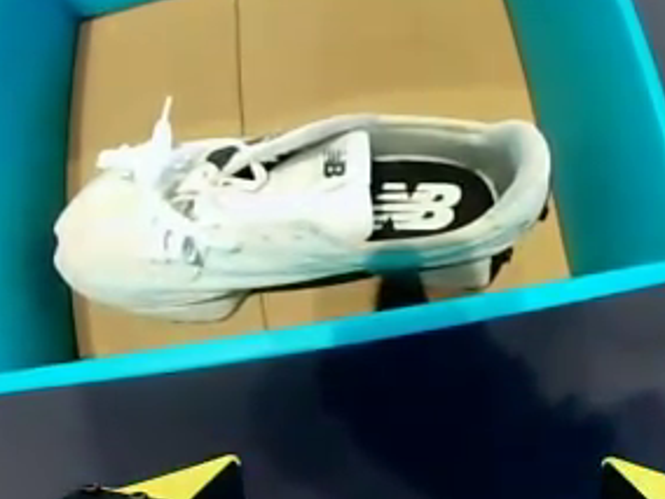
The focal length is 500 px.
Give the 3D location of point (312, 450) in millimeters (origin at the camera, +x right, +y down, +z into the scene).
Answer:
(-16, 131, 307)

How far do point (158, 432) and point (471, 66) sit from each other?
0.344 m

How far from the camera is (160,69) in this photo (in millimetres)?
347

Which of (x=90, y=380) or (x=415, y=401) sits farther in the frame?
(x=415, y=401)

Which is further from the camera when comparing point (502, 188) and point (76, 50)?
point (76, 50)

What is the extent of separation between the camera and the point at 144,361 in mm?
180

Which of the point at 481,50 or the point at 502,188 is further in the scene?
the point at 481,50

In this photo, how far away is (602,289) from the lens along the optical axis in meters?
0.180

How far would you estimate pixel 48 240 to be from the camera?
307 millimetres

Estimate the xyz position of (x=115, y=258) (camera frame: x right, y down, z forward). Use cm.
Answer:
(-12.1, 0.3, 25.5)

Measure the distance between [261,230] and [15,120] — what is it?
0.207 metres

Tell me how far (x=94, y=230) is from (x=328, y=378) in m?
0.173

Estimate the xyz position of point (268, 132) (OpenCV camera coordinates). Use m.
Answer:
(-0.046, -0.081, 0.337)

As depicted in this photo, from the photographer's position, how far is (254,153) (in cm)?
23.7

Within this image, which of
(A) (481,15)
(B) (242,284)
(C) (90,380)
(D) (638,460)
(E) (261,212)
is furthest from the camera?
(A) (481,15)

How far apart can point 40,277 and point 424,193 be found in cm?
25.6

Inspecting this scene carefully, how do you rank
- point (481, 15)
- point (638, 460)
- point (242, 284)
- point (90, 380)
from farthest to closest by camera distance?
point (481, 15)
point (638, 460)
point (242, 284)
point (90, 380)

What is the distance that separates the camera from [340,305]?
322mm

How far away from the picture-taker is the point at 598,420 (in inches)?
11.78

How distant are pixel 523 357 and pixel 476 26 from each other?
9.86 inches

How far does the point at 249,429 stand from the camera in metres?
0.311

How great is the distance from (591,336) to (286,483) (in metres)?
0.236

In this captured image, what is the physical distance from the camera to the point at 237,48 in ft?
1.137
